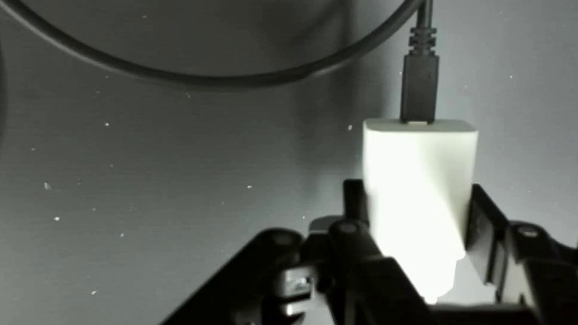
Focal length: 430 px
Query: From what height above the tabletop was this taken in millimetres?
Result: 209 mm
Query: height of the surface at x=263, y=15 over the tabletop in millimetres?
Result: 0 mm
